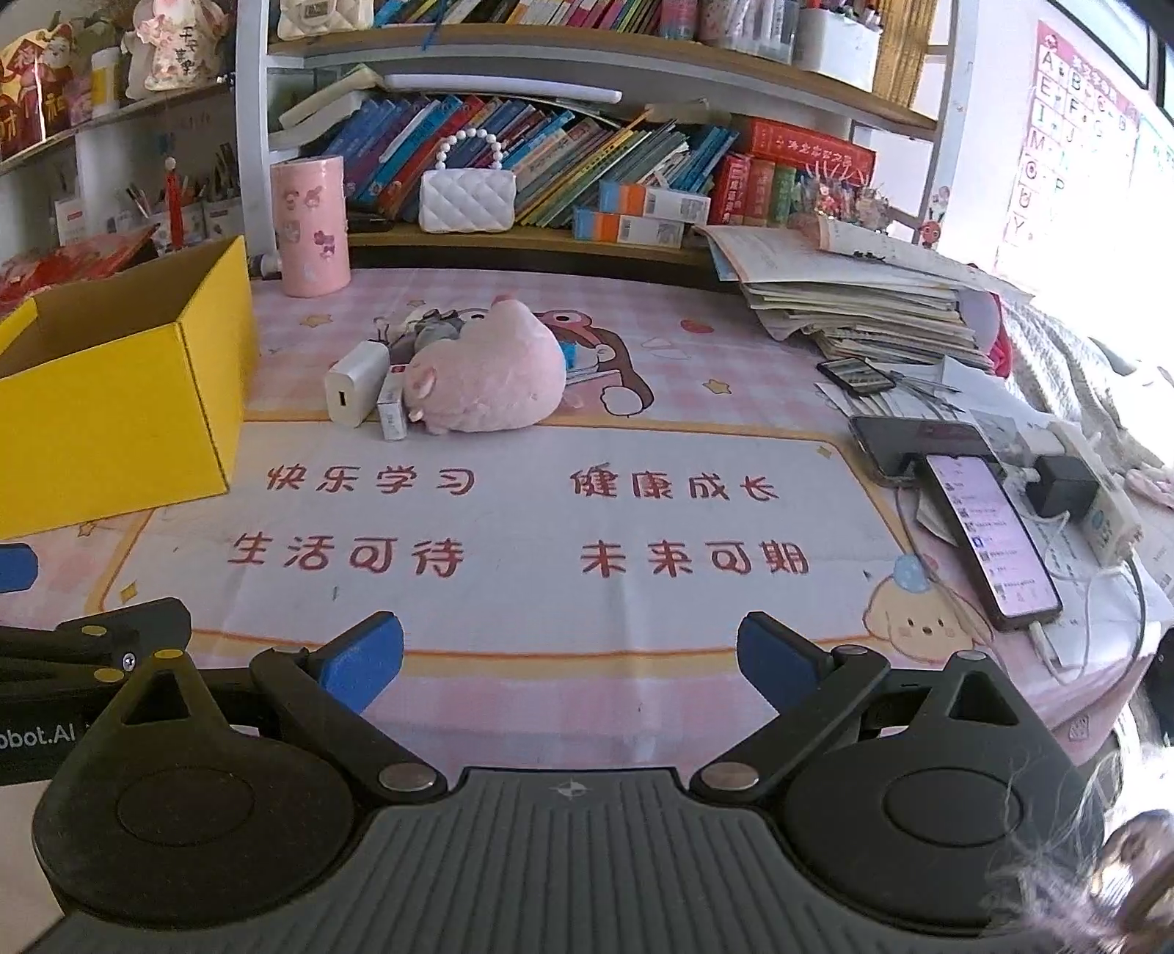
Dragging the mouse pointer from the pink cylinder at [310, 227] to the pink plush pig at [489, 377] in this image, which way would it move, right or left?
right
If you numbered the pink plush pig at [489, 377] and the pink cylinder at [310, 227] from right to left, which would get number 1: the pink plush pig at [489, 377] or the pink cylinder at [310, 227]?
the pink plush pig
